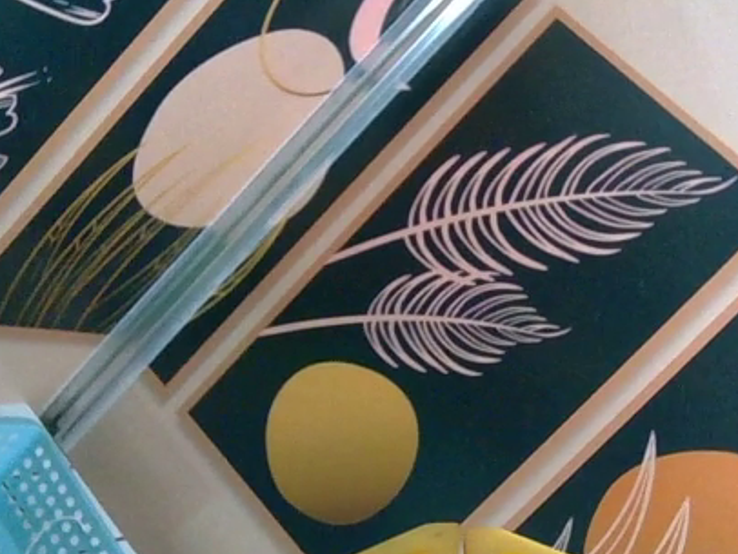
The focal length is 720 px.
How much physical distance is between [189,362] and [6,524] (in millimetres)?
257

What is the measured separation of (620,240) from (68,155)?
1.684 feet

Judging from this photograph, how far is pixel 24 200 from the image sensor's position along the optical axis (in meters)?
0.624

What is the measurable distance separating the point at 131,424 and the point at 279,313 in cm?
23.0

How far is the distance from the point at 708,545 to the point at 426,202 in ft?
1.475

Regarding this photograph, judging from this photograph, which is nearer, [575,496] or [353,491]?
[575,496]

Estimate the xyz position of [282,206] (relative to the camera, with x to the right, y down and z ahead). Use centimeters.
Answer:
(-9.7, -8.0, 84.0)

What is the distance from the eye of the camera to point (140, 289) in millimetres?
837

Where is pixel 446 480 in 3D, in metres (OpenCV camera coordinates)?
(0.081, 0.214, 0.745)

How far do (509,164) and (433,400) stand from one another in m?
0.265

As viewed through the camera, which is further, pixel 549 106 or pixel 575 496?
pixel 549 106

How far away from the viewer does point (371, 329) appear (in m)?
0.794

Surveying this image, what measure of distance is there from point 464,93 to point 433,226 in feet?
0.490

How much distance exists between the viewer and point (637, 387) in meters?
0.689

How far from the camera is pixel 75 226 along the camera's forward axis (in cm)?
68.8

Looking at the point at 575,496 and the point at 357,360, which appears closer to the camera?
the point at 575,496

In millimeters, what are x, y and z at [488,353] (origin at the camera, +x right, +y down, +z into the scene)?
(125, 80, 746)

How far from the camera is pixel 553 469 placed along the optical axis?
708 mm

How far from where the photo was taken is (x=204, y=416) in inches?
33.49

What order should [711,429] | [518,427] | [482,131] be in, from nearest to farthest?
[711,429] < [518,427] < [482,131]

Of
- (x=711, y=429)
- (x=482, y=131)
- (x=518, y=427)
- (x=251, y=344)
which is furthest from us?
(x=251, y=344)

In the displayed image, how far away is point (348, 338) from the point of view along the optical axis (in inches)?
31.58

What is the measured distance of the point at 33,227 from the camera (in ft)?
2.141
